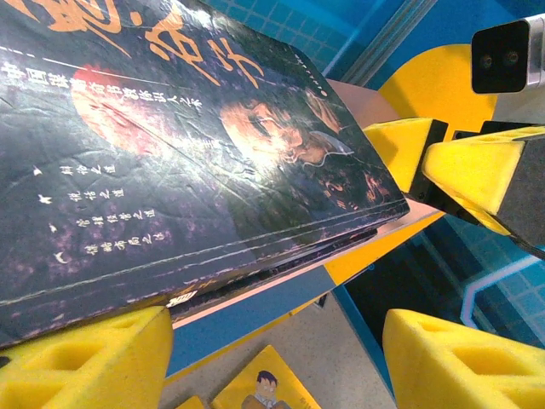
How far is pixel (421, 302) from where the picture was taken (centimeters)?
approximately 70.6 cm
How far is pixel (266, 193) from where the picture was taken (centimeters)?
approximately 13.4 cm
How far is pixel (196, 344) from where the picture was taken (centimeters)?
approximately 39.4 cm
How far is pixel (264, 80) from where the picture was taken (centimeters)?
approximately 18.1 cm
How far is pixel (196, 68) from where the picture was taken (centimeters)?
approximately 15.0 cm
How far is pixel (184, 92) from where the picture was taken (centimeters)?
approximately 13.6 cm
